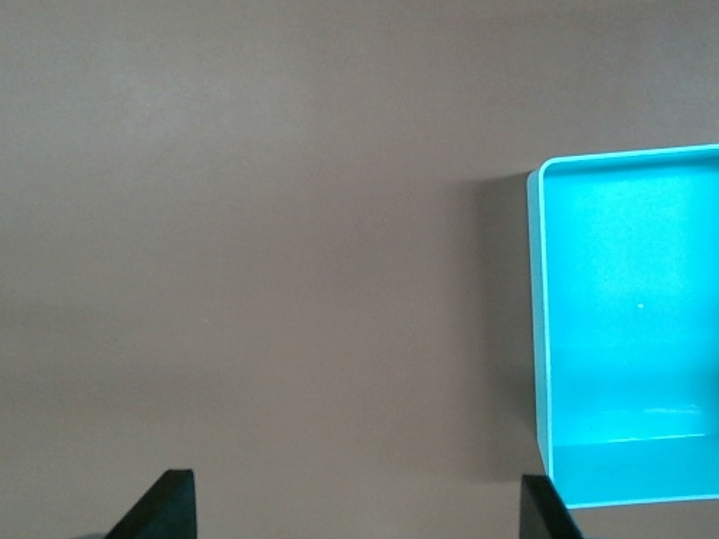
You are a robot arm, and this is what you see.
**Question:** depth of pixel (139,127)
A: 0.350 m
B: 0.532 m
**Answer:** B: 0.532 m

**Question:** Could you check which is nearer to the camera, pixel (32,462) or pixel (613,179)?
A: pixel (32,462)
B: pixel (613,179)
**Answer:** B: pixel (613,179)

**Question:** 0.3 m: is pixel (53,345) farther than that from the camera?
A: No
B: Yes
**Answer:** B: Yes

**Question:** In this image, is pixel (192,188) over 0.3 m away from the camera?
A: No
B: Yes
**Answer:** B: Yes

**Question:** Give me the range from the camera to pixel (672,353).
A: 0.527 m
B: 0.184 m
C: 0.261 m
D: 0.371 m
**Answer:** A: 0.527 m

**Question:** how far away is pixel (390,260) from the camera in this shot
A: 0.265 m
B: 0.132 m
C: 0.530 m
D: 1.061 m
**Answer:** C: 0.530 m

**Question:** How far would I have to move to get from pixel (672,353) to pixel (192,188) in a straight line?
A: 0.191 m
B: 0.118 m
C: 0.497 m
D: 0.308 m
**Answer:** C: 0.497 m

